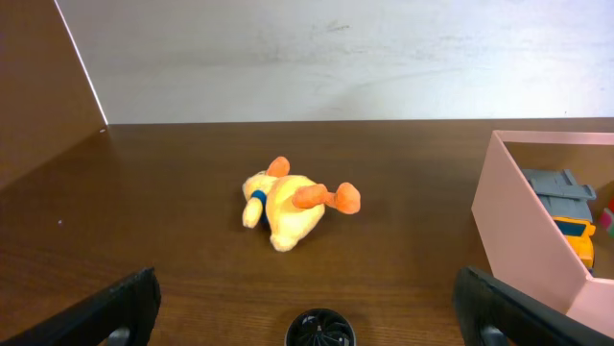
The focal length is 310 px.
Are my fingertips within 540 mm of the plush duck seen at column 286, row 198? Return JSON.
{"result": true}
